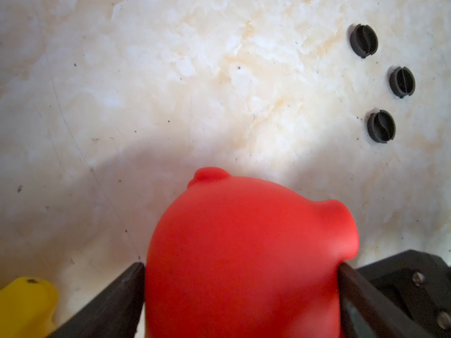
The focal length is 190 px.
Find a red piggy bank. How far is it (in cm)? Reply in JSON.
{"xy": [249, 247], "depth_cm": 7.4}
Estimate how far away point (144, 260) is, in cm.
14.5
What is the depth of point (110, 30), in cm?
15.3
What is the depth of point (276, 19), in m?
0.199
